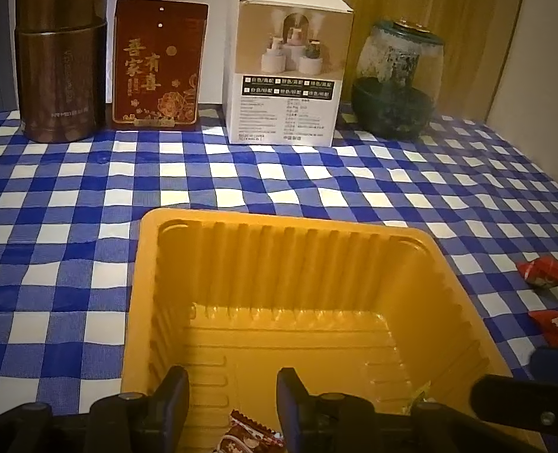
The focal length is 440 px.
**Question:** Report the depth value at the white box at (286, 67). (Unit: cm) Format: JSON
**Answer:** {"answer_cm": 49.3}

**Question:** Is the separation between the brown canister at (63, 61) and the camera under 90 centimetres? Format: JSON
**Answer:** {"answer": true}

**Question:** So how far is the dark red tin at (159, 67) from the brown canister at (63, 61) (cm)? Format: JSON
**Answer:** {"answer_cm": 11.4}

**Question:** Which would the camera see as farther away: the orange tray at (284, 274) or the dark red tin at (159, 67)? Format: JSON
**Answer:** {"answer": "dark red tin"}

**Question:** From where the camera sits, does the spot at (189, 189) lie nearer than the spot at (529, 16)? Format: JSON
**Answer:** {"answer": true}

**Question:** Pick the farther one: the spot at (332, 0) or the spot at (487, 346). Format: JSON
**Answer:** {"answer": "spot at (332, 0)"}

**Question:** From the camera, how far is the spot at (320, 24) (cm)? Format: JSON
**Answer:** {"answer_cm": 46.6}

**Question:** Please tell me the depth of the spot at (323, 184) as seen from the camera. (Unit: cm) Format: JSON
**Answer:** {"answer_cm": 48.3}

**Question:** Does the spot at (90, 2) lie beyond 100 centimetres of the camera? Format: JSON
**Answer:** {"answer": false}

